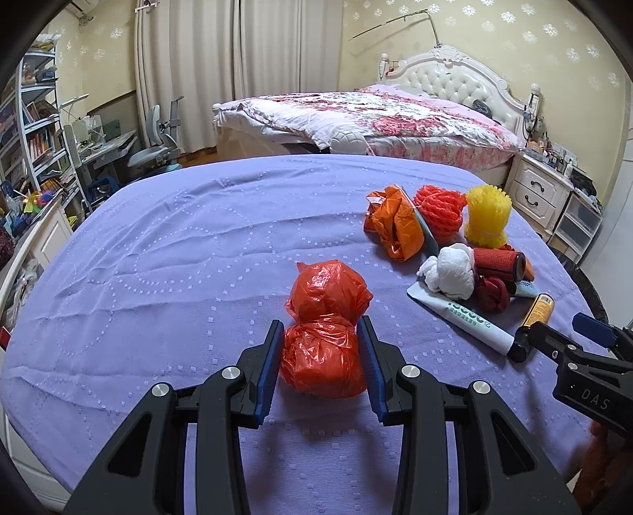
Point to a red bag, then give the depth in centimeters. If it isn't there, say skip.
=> (x=323, y=349), 10.1 centimetres
